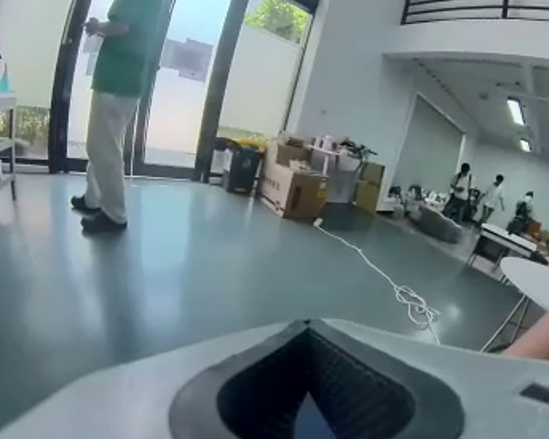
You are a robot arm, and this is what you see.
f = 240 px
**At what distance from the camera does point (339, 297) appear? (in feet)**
Approx. 4.5 feet.

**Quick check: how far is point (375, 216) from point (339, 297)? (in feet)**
Approx. 7.6 feet.

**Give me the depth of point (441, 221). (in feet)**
Approx. 12.5 feet.

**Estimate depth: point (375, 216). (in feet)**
Approx. 10.9 feet.

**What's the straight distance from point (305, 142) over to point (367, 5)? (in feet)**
Approx. 7.5 feet.

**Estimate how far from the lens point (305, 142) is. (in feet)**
Approx. 8.9 feet.

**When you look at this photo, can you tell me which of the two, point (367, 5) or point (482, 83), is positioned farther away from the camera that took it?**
Point (482, 83).

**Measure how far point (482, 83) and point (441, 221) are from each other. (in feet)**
Approx. 8.6 feet.

